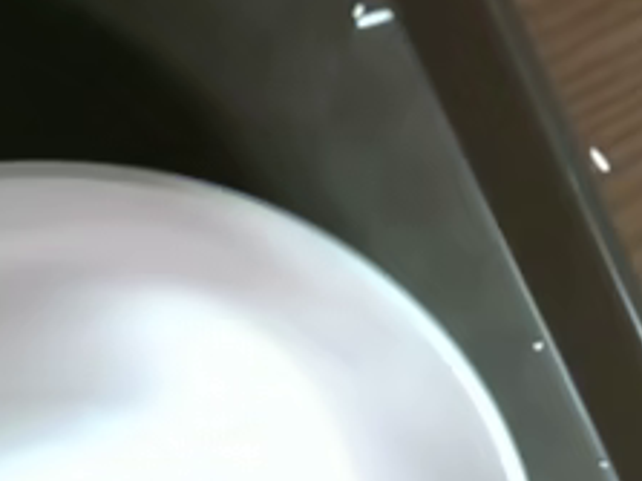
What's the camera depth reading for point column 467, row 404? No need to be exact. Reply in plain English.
Point column 467, row 404 appears at a camera distance of 136 millimetres.
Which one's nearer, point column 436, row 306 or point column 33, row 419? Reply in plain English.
Weighing point column 436, row 306 against point column 33, row 419 for camera distance, the nearer is point column 33, row 419.
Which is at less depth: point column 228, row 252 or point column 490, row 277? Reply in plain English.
Of point column 490, row 277 and point column 228, row 252, the one nearer the lens is point column 228, row 252.
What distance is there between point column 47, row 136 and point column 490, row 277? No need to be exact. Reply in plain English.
Going straight from point column 47, row 136 to point column 490, row 277 covers 79 millimetres.
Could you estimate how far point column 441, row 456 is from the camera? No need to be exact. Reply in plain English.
Point column 441, row 456 is at a depth of 140 millimetres.
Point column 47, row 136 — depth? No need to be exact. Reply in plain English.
Seen from the camera, point column 47, row 136 lies at a depth of 150 millimetres.
